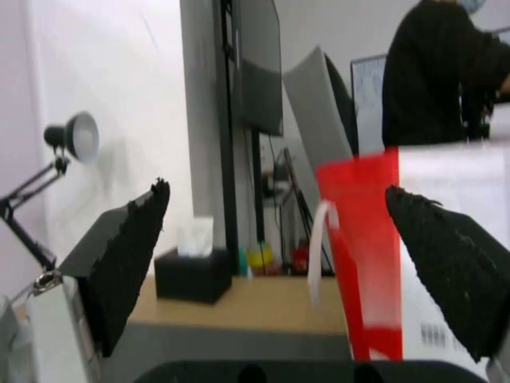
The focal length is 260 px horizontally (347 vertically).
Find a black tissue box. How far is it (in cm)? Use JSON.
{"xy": [197, 280], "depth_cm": 73.6}
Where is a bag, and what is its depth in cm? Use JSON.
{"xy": [396, 322], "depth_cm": 25.7}
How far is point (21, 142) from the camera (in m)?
1.038
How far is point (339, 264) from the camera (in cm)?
33.9
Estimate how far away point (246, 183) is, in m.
1.331
